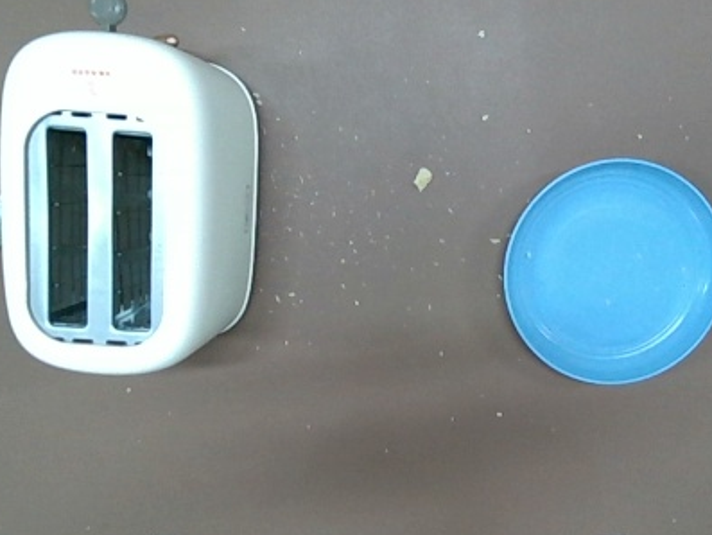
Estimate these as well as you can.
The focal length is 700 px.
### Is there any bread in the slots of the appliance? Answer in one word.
No

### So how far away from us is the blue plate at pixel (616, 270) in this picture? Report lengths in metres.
0.597 m or so.

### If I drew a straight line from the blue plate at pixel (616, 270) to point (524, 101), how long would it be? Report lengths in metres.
They're about 0.169 m apart.

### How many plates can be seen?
Just one

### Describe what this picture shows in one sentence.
A white toaster and a blue plate sit on a brownish-grey surface scattered with crumbs.

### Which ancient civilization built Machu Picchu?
The Inca

